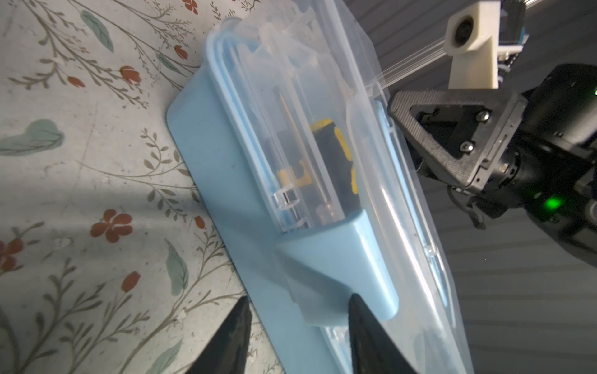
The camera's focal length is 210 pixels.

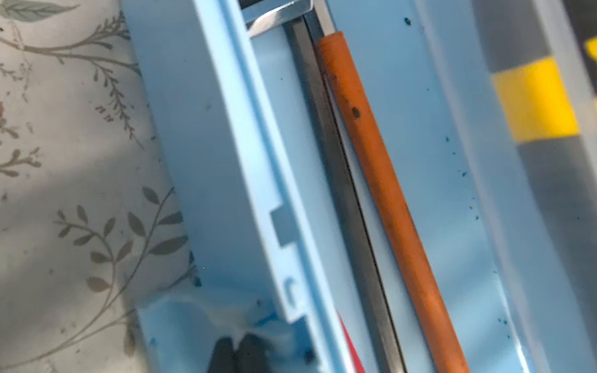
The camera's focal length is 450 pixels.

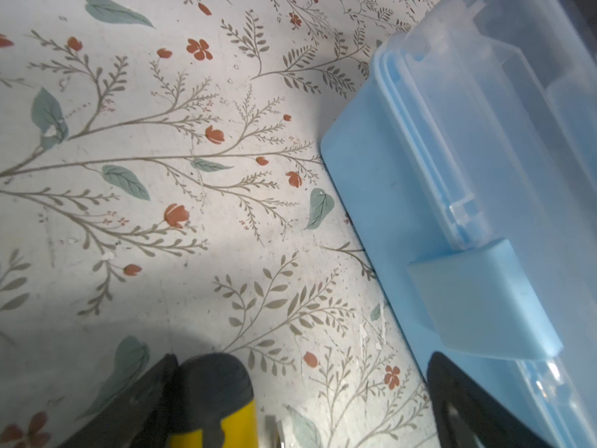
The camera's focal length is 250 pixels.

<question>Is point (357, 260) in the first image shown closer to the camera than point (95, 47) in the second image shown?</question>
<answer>yes</answer>
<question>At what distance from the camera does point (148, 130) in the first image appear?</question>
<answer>14.0 centimetres</answer>
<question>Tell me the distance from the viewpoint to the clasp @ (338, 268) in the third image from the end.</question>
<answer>9.6 centimetres</answer>
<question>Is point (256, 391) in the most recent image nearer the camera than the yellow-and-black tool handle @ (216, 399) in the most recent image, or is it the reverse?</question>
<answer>the yellow-and-black tool handle @ (216, 399) in the most recent image</answer>
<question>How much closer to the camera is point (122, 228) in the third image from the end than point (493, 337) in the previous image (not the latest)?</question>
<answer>9.3 centimetres</answer>
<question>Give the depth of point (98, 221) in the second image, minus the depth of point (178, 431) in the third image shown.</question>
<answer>5.0 centimetres</answer>
